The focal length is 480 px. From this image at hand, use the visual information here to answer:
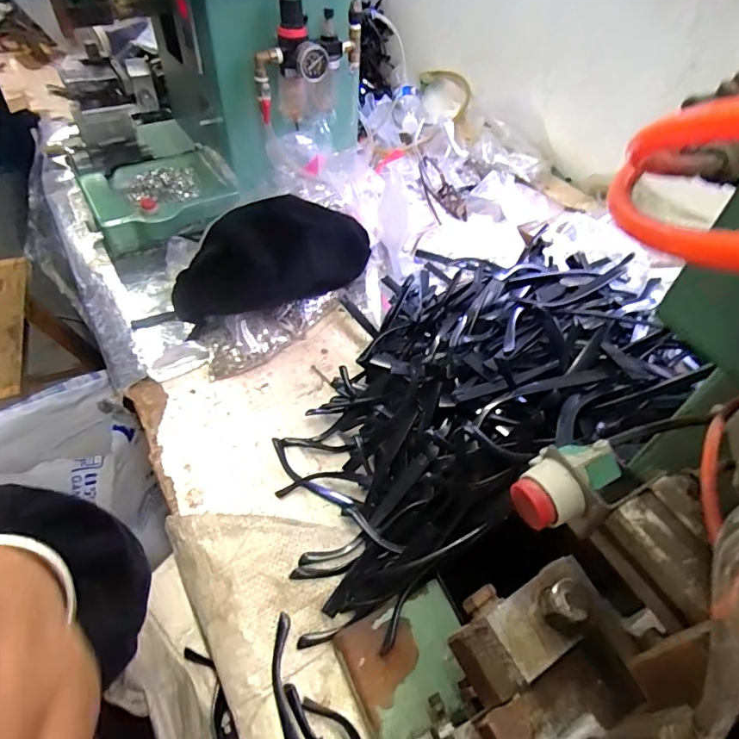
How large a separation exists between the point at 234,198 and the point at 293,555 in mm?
575

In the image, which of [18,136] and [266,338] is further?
[18,136]

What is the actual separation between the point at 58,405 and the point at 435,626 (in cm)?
66.6

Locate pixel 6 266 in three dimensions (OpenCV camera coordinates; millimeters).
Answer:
(-854, -245, 1114)

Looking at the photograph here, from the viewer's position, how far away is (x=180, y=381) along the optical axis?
1.982 feet

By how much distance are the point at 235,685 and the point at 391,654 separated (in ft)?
0.418

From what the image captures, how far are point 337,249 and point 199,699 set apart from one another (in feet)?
1.678

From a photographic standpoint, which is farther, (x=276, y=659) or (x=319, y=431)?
(x=319, y=431)

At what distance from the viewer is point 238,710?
0.390 meters

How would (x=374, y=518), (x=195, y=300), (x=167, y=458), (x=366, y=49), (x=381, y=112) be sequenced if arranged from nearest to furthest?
(x=374, y=518) < (x=167, y=458) < (x=195, y=300) < (x=381, y=112) < (x=366, y=49)

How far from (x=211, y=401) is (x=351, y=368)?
18.0cm

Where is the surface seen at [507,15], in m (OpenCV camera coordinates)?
(0.334, -0.859, 1.107)

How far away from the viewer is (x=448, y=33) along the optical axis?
1.243m

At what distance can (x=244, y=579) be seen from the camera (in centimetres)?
42.6

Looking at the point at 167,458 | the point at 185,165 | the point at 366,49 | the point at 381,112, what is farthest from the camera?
the point at 366,49

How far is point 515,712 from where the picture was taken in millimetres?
226

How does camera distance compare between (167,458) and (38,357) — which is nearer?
(167,458)

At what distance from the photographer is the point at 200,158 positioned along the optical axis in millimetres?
839

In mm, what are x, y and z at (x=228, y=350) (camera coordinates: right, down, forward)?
(-179, -25, 610)

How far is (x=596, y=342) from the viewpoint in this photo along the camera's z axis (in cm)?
44.1

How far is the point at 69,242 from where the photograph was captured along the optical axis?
0.786 metres

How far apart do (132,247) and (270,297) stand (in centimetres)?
32.1

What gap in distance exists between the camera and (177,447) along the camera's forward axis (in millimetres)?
542
